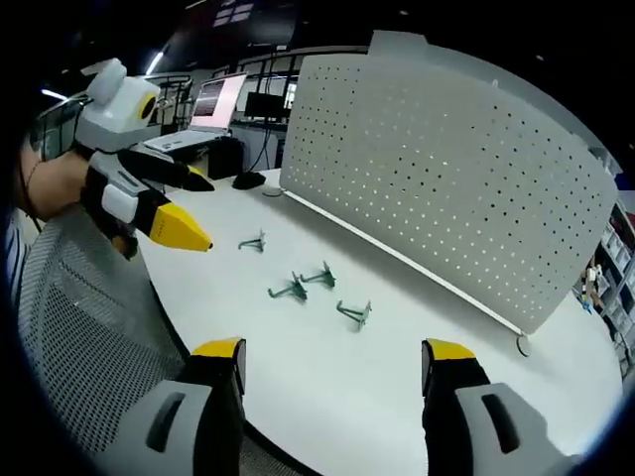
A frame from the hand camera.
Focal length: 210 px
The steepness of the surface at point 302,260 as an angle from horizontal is 0°.
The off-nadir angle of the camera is 57°.
